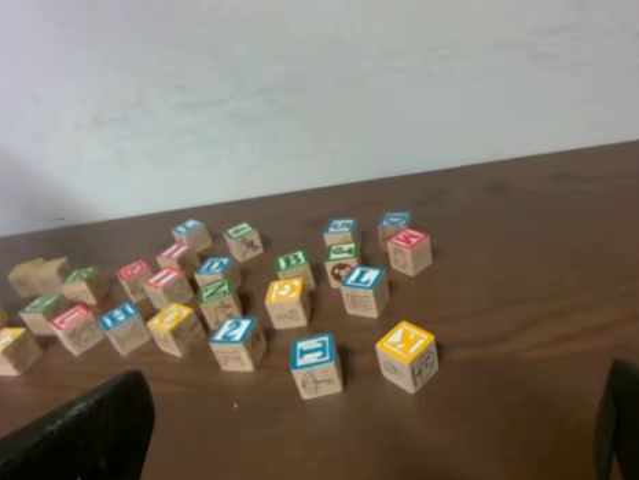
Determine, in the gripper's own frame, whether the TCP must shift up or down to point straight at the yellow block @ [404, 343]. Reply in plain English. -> In the gripper frame, pointing straight at the yellow block @ [404, 343] requires the gripper to move down.
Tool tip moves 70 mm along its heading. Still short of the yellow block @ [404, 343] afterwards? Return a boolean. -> true
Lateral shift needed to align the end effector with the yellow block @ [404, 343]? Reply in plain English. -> The horizontal offset in the image from the tool tip to the yellow block @ [404, 343] is 23 mm to the right.
